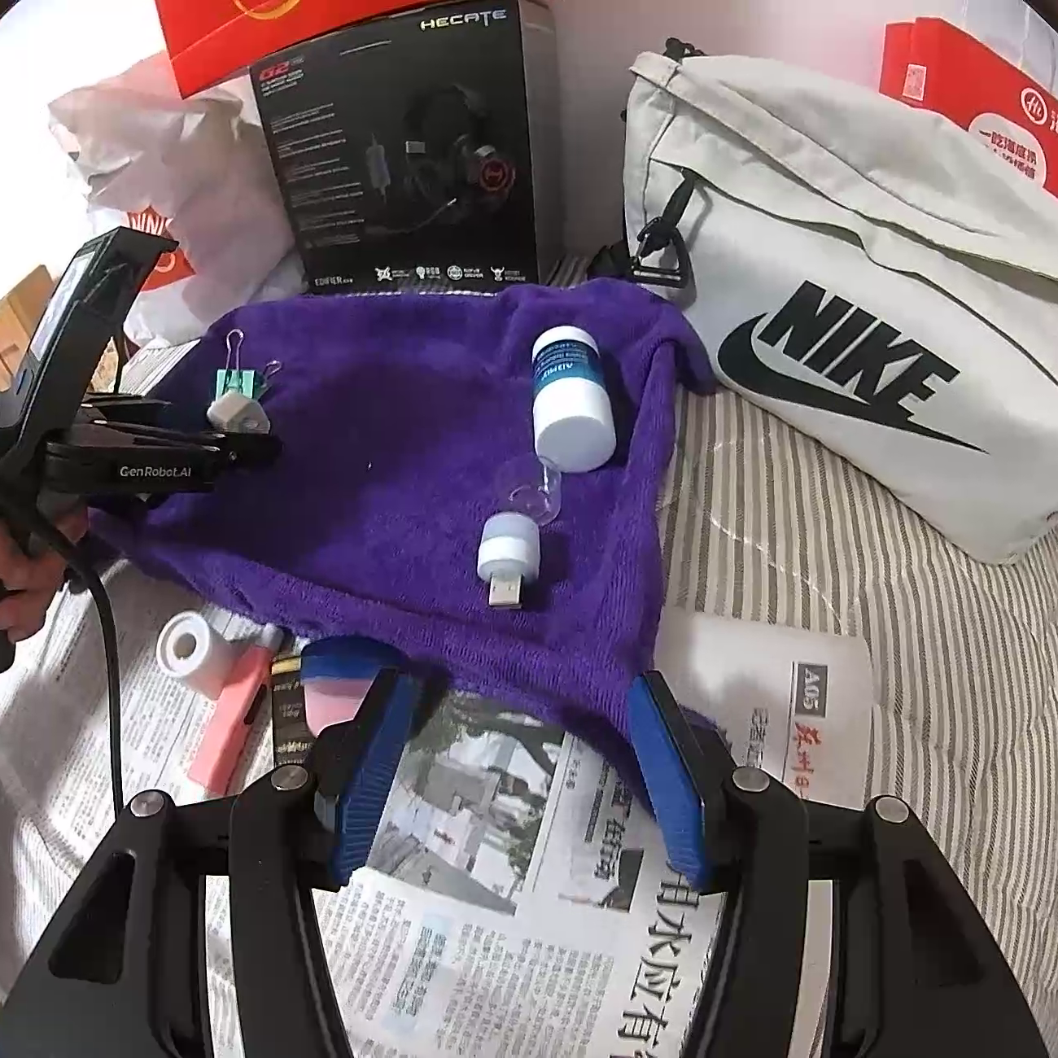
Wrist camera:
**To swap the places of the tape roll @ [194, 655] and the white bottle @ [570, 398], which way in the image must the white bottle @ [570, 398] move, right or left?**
left

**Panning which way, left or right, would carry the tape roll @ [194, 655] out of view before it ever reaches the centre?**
right

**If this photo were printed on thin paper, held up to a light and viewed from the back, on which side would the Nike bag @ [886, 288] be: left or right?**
left

